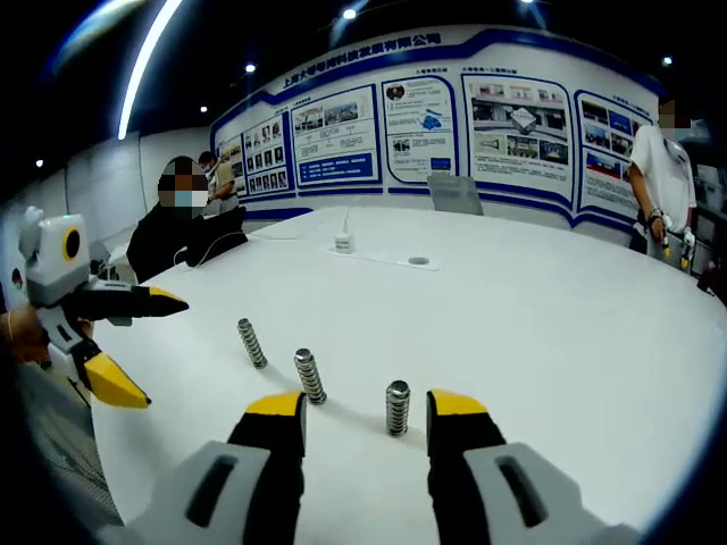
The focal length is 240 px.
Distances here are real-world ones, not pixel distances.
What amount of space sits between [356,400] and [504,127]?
2.15 m

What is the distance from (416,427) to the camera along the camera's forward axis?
0.528 ft

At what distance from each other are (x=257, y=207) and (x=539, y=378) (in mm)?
3966

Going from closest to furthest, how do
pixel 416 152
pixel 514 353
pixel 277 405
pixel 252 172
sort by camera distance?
pixel 277 405 < pixel 514 353 < pixel 416 152 < pixel 252 172

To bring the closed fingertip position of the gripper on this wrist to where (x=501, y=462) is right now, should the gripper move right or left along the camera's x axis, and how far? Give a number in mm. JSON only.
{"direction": "right", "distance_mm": 38}

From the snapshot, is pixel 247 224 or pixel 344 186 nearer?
pixel 344 186

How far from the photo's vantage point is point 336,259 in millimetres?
506

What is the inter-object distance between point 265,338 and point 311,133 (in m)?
2.79

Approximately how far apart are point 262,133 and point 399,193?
2225 millimetres

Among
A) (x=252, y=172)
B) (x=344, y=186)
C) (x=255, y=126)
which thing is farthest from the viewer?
(x=252, y=172)

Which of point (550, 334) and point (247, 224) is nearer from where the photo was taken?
point (550, 334)

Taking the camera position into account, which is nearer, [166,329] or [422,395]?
[422,395]

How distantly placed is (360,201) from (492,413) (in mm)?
2522

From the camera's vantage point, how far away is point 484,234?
0.64 m

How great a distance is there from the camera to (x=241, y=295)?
37.9 centimetres

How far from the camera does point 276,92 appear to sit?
227.1 cm

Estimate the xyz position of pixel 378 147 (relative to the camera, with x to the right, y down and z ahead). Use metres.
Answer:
(0.109, -1.308, 2.075)

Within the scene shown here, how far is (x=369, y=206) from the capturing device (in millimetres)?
2449

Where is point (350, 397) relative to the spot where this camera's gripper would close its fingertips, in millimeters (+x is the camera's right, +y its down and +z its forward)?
(-19, 42, 68)

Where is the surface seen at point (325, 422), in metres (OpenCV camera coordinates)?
(-0.035, 0.117, 0.169)

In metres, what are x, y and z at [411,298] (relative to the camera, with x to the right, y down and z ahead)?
(0.064, 0.025, 0.342)

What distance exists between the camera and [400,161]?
2050 mm

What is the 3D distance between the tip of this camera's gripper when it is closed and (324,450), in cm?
7.8

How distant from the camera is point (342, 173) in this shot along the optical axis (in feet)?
7.92

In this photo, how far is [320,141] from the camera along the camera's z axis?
2.35m

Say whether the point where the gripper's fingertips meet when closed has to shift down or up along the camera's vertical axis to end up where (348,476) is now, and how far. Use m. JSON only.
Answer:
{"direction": "down", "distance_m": 0.075}

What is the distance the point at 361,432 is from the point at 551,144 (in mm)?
2226
